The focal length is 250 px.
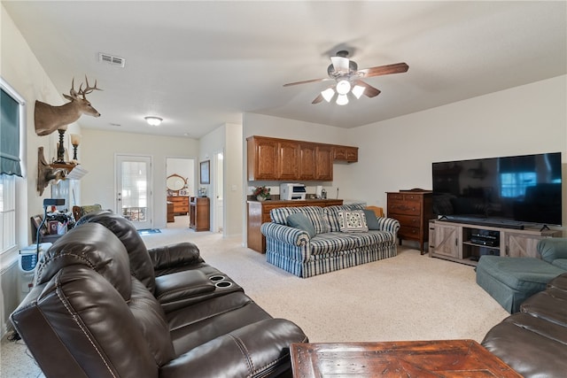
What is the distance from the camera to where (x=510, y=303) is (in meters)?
2.40

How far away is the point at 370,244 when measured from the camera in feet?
13.0

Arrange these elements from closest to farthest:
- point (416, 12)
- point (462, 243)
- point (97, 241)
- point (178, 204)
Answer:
point (97, 241) → point (416, 12) → point (462, 243) → point (178, 204)

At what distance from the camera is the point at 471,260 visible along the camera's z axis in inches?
154

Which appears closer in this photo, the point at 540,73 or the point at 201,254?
the point at 540,73

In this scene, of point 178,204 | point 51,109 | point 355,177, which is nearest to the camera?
point 51,109

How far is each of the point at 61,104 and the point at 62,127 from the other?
5.11ft

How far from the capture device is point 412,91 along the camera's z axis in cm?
388

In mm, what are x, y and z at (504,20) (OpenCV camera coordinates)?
(1943, -1479, 2240)

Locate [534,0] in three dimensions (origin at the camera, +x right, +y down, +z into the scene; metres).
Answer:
(1.98, -1.49, 2.01)

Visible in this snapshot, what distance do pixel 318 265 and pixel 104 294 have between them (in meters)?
3.06

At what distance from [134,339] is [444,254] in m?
4.63

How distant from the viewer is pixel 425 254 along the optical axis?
4500 millimetres

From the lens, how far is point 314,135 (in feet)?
19.6

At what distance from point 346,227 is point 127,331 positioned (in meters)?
3.86

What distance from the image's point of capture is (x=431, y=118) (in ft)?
15.7

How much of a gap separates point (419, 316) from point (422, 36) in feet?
8.77

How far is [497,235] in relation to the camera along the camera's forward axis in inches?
146

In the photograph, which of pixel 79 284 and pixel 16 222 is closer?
pixel 79 284

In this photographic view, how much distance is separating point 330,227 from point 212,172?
3.91 metres

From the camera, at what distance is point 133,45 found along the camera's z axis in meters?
2.60

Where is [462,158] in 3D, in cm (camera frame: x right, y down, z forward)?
(308, -53, 438)

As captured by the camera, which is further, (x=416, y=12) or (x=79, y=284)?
(x=416, y=12)
